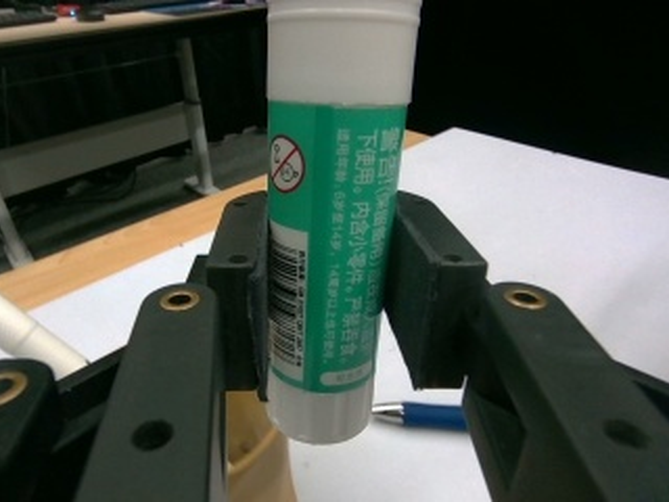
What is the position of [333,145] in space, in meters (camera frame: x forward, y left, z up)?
(0.071, 0.000, 0.017)

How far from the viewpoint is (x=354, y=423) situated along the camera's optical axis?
0.098 m

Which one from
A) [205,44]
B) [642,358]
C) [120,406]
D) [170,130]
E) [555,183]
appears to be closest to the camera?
[120,406]

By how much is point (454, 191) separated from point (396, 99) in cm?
38.9

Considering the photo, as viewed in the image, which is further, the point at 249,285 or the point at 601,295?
the point at 601,295

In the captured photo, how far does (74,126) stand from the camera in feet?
5.566

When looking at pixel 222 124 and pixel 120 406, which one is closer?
pixel 120 406

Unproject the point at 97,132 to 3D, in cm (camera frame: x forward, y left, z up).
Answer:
(148.6, 81.5, 40.6)

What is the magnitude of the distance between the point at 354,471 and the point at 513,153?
1.382 ft

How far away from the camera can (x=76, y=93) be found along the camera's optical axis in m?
1.654

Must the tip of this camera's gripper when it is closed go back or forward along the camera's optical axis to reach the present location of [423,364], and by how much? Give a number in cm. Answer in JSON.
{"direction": "back", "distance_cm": 3.4}

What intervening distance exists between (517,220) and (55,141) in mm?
1508

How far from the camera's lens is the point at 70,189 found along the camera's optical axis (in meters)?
1.878

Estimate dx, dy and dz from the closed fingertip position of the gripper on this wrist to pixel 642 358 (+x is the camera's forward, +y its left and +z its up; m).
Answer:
(0.158, -0.173, -0.058)

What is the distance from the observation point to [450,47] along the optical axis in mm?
1063

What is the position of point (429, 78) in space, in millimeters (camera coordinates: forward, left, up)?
(1156, -234, 430)

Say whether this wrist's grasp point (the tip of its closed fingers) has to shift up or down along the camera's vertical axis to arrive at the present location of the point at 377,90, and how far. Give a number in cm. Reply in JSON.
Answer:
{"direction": "up", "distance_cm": 2.6}

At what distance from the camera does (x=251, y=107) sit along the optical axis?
2.360 metres

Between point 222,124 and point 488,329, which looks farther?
point 222,124

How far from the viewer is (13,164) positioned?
1.331m

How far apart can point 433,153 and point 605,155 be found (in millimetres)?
462

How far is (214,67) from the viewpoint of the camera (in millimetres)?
2127

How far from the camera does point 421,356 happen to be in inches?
3.03

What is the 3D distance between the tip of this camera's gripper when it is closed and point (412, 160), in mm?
421

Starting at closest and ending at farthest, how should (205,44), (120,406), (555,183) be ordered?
(120,406)
(555,183)
(205,44)

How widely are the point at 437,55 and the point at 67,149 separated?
1.188m

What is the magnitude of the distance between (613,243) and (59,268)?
0.448 metres
